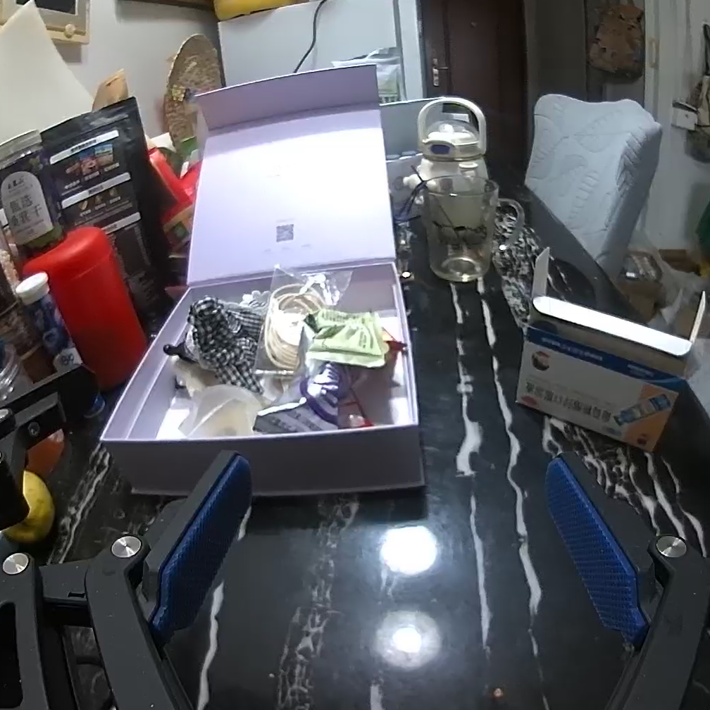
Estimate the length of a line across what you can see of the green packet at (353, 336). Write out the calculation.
Physical span ~ 5.4 cm
Edges: (312, 331), (386, 341)
Span in the image = sqrt((386 - 312)**2 + (341 - 331)**2) = 75 px
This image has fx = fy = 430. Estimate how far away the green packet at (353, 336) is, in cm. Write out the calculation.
Depth = focal length * physical span / span in the image = 430 * 5.4 / 75 = 31.0 cm
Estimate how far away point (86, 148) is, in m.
0.355
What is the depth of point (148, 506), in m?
0.264
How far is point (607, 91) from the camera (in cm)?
201.1
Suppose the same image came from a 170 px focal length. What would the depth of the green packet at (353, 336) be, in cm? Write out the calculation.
Depth = focal length * physical span / span in the image = 170 * 5.4 / 75 = 12.2 cm
